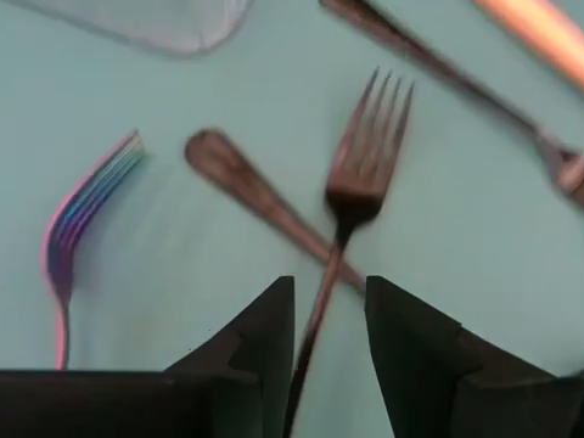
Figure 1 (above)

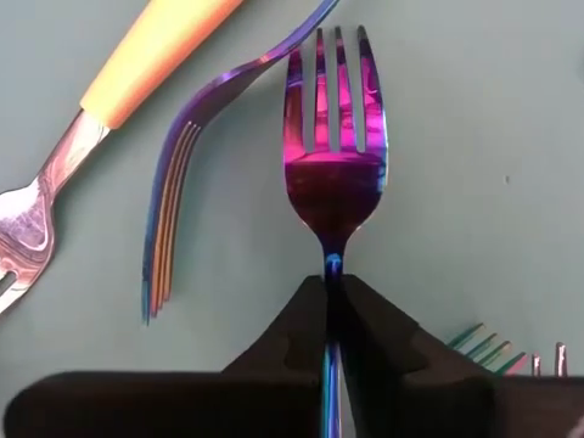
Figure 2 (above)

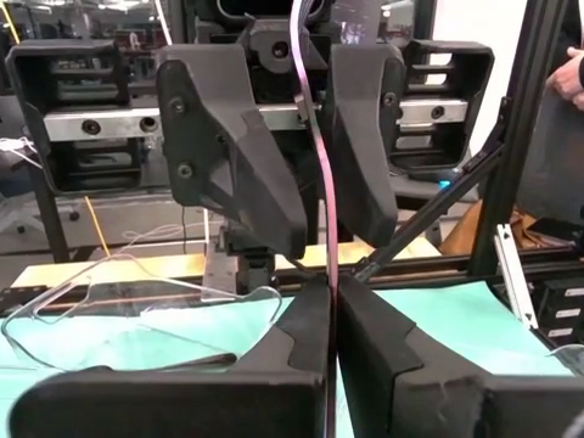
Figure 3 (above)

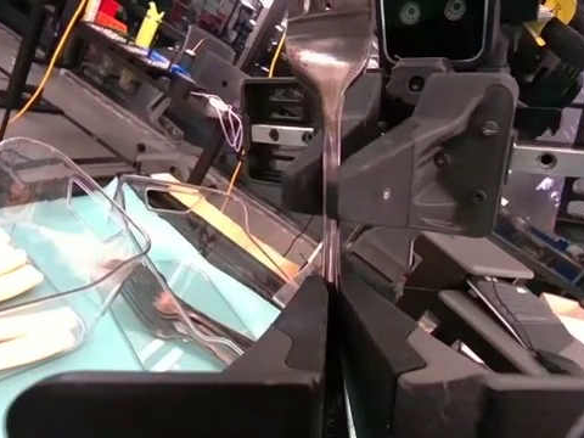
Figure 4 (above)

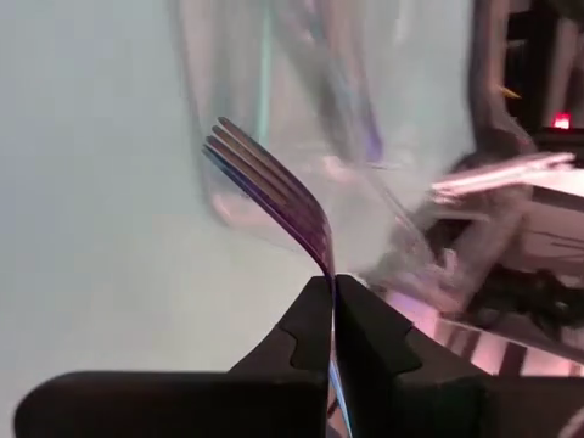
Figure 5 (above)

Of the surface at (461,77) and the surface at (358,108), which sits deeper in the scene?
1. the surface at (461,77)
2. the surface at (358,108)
1.
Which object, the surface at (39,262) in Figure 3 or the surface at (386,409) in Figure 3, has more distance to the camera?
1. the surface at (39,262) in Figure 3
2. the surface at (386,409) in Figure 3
1.
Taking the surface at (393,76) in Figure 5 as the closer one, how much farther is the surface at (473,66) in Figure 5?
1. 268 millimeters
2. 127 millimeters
2.
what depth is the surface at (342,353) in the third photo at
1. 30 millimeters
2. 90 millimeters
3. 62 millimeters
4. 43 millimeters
2.
